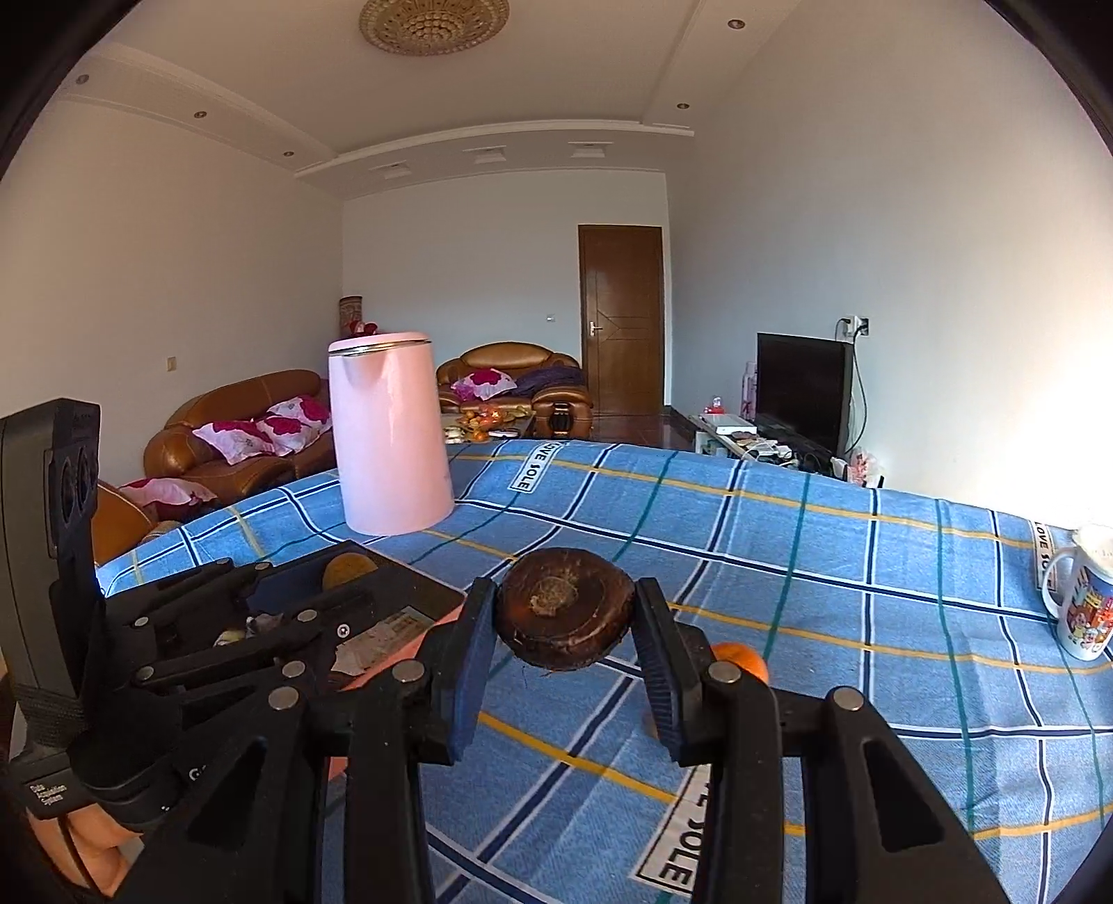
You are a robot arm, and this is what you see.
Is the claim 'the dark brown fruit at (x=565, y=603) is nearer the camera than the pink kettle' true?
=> yes
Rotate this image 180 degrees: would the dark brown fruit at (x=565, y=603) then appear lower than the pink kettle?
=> no
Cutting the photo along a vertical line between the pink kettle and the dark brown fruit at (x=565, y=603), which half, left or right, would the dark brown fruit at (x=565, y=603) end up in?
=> right
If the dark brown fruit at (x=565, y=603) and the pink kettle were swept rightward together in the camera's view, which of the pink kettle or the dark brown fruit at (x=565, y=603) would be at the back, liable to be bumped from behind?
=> the pink kettle
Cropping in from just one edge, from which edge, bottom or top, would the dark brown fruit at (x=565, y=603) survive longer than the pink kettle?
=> top
